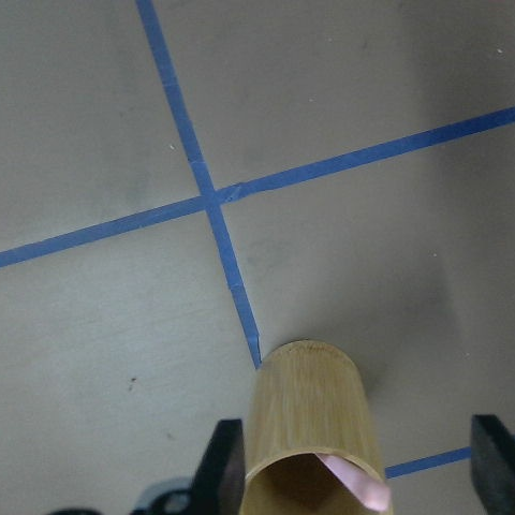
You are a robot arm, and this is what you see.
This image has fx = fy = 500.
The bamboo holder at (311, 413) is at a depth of 26.5 centimeters.
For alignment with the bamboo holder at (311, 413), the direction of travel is left.
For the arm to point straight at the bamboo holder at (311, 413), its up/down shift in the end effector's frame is 3.4 centimeters down.
